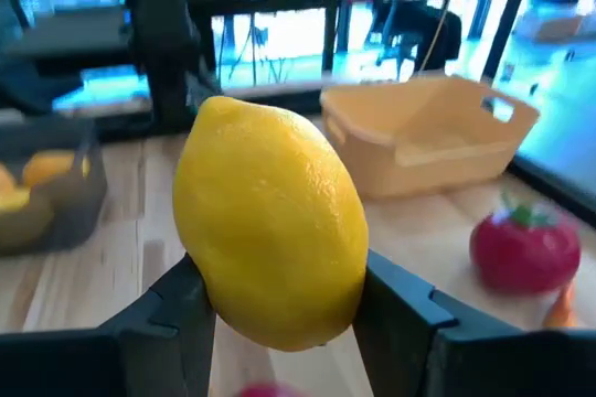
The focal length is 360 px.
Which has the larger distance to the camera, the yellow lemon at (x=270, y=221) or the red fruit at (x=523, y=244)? The red fruit.
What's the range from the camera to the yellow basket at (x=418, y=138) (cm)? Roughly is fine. 47 cm.
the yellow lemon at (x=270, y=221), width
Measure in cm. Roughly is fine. 4 cm.
